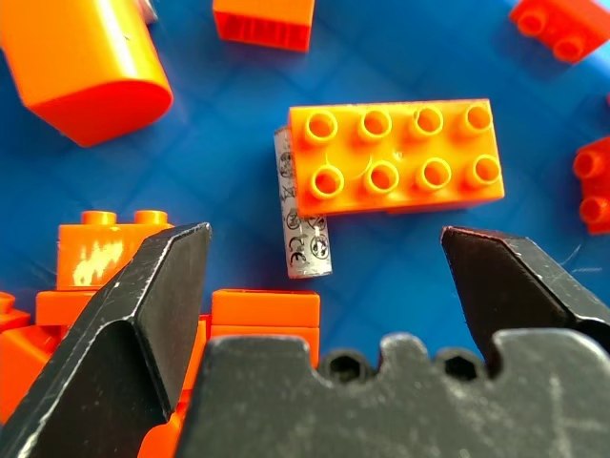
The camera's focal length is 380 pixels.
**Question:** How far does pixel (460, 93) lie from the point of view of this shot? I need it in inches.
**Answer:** 5.0

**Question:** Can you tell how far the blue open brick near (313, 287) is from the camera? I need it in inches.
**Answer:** Not visible

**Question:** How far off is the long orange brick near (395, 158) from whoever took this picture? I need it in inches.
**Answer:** 3.9

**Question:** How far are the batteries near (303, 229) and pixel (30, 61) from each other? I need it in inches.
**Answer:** 3.0

